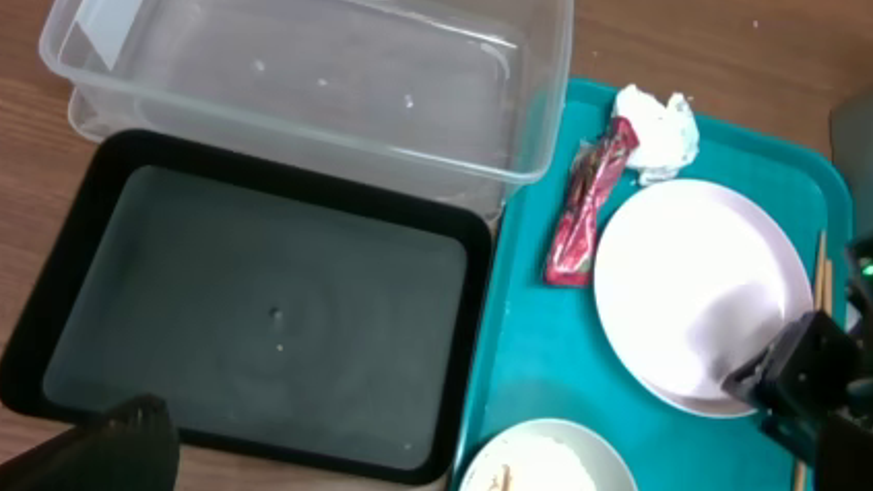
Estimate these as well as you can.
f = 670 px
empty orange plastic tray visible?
No
